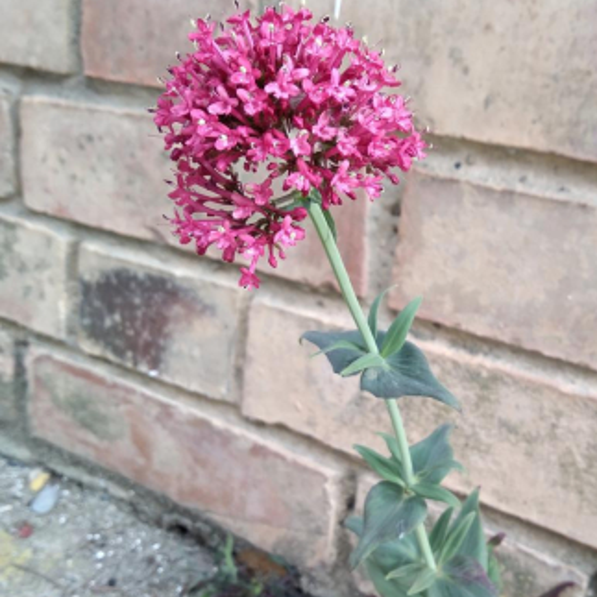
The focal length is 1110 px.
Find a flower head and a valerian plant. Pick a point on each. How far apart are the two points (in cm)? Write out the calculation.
Flower head: at (278, 128), depth ~ 37.7 cm
Valerian plant: at (257, 206), depth ~ 38.3 cm
Gap in the image plane ~ 2.7 cm
Depth gap = 38.3 - 37.7 = 0.6 cm
Straight-line distance = sqrt(gap in the image plane**2 + depth gap**2) = sqrt(2.7**2 + 0.6**2) = 2.8 cm
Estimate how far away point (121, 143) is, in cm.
64.2
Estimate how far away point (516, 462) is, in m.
0.554
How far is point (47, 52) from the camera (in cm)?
65.9
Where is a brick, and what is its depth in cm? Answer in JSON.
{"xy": [527, 446], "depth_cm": 54.7}
